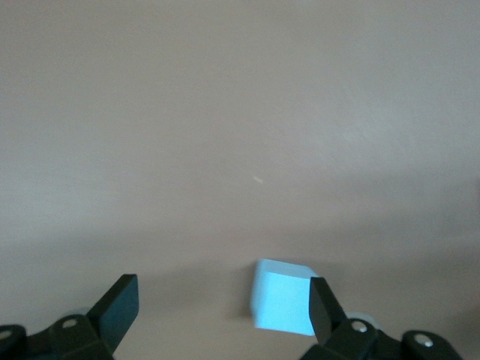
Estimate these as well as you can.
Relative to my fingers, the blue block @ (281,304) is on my right.
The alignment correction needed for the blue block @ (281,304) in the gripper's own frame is 2 in to the right and 3 in down.
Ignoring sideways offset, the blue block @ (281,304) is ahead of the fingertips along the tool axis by 5 in.
